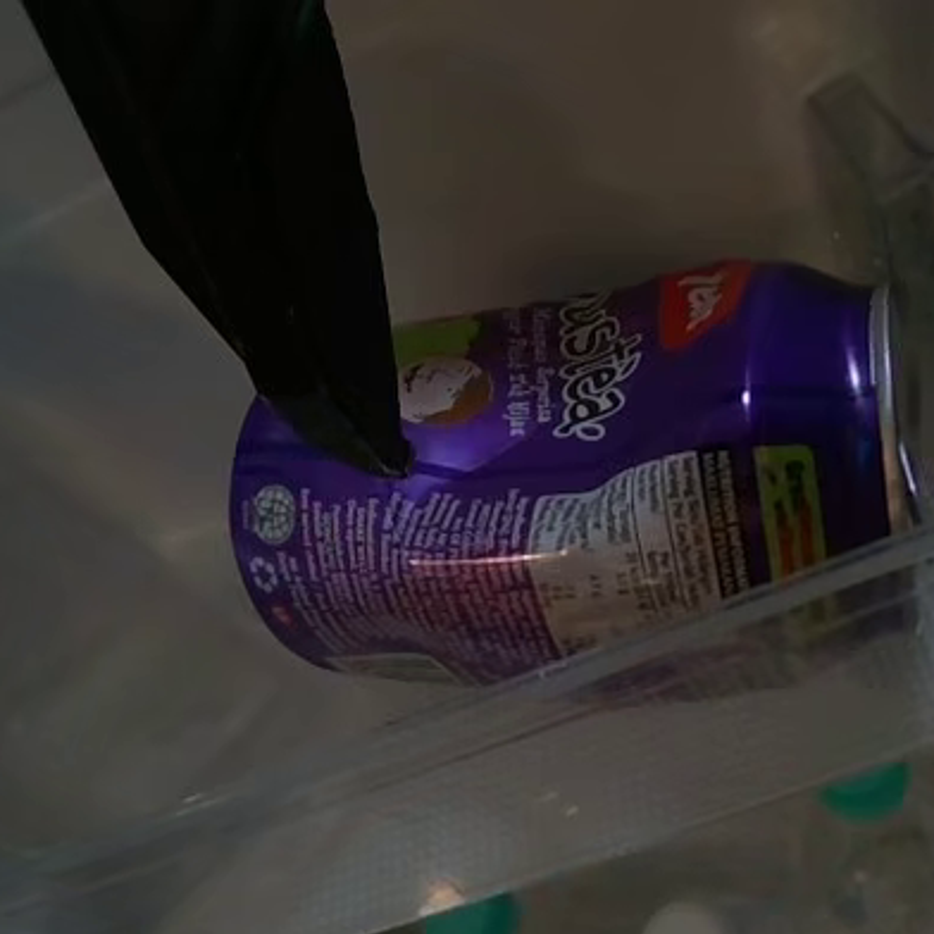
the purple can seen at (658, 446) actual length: 10cm
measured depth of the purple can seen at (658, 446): 12cm
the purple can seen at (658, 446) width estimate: 5cm
